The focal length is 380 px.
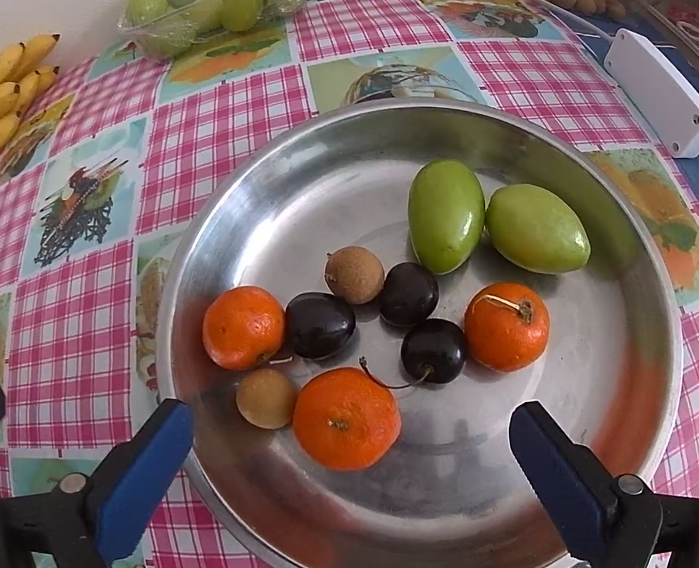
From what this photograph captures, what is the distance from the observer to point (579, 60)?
24.7 centimetres

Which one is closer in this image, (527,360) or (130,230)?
(527,360)

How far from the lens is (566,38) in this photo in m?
0.258

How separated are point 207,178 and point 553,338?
217 mm

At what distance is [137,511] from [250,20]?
14.41 inches

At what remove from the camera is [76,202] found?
0.762 ft

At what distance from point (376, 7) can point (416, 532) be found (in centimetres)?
40.4

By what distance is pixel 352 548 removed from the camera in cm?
12.4

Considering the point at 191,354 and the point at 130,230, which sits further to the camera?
the point at 130,230

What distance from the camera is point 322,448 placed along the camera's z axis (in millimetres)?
127

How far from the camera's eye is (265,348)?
15.1 cm

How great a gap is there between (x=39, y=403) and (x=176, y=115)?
22.8 cm

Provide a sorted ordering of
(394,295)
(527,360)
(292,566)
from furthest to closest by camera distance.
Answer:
(394,295), (527,360), (292,566)

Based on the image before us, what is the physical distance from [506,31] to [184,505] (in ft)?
1.339

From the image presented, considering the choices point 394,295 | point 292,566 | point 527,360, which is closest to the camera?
point 292,566

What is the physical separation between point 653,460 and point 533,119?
0.216 m

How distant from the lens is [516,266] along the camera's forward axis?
0.180 m

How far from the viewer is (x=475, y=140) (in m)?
0.191

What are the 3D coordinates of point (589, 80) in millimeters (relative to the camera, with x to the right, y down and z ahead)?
(197, -168, 235)

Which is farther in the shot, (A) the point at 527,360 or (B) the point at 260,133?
(B) the point at 260,133

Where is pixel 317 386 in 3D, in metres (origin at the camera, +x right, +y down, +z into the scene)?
(-0.012, 0.037, 0.136)

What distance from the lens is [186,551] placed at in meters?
0.136

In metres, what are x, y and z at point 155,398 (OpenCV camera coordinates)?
(-0.098, 0.057, 0.169)
